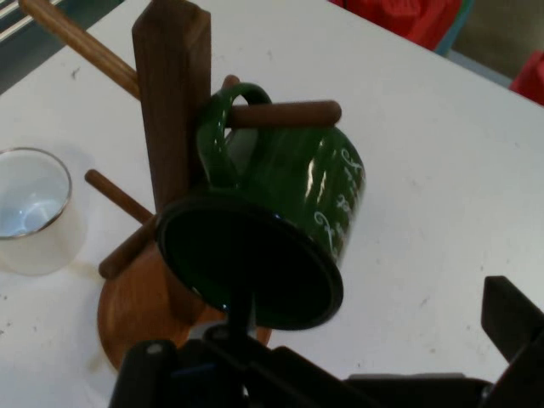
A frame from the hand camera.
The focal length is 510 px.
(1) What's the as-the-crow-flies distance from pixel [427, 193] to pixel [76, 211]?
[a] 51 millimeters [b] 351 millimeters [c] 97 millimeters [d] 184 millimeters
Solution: b
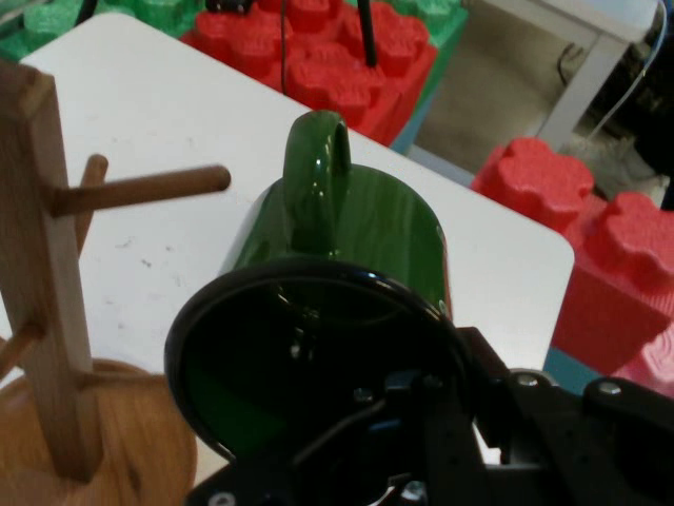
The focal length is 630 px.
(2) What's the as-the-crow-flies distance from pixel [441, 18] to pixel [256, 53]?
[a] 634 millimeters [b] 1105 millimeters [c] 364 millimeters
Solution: c
